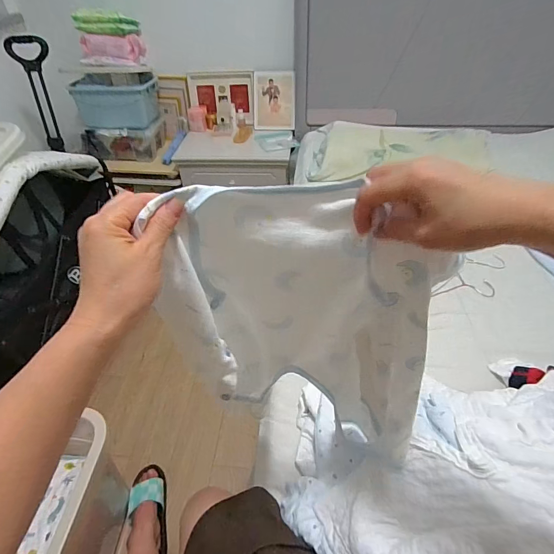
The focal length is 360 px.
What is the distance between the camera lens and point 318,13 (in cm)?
138.7

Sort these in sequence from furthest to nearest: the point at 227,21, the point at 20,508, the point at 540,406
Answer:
the point at 227,21 > the point at 540,406 > the point at 20,508

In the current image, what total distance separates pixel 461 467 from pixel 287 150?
132.2cm

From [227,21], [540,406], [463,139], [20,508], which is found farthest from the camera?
[227,21]

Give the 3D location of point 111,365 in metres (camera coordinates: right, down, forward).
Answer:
(-0.610, 0.327, 1.330)

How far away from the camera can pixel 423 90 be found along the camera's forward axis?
157.0 cm

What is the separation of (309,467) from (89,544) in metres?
0.684

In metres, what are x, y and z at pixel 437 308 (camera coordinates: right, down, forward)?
(0.398, 0.078, 0.891)

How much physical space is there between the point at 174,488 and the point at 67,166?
105.3cm

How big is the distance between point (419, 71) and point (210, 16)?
1.076 metres

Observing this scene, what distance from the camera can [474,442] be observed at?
51.2cm

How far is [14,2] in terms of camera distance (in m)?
1.505

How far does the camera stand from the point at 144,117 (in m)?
1.577

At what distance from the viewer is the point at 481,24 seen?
1438mm

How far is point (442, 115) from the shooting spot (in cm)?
166.2

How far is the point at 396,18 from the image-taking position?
135.4 centimetres

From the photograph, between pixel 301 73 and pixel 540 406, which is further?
pixel 301 73

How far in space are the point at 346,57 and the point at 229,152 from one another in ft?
2.111

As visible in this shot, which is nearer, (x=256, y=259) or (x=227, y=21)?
(x=256, y=259)

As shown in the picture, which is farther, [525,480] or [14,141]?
[14,141]

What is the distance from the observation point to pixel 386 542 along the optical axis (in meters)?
0.456

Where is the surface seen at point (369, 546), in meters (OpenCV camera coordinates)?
(0.116, 0.339, 0.453)

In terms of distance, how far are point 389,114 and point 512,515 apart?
1528 mm
